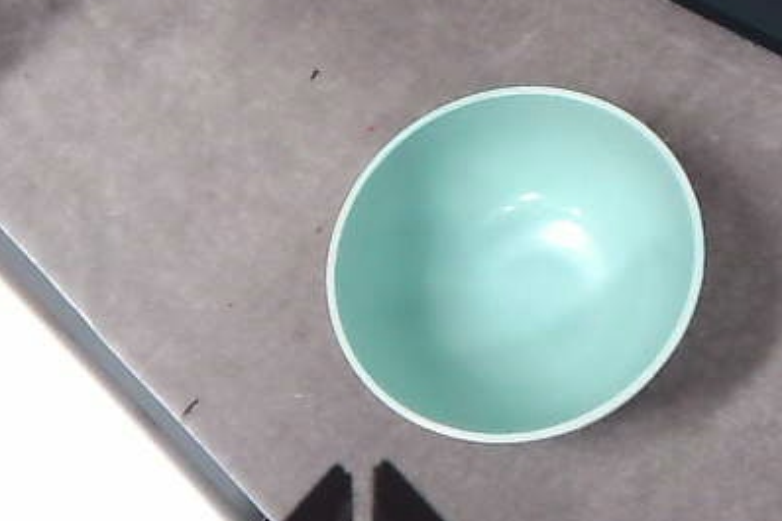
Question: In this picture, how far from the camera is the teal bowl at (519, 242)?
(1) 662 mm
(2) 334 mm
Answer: 2

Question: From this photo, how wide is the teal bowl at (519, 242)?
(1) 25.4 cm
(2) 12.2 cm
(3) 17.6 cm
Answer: 2

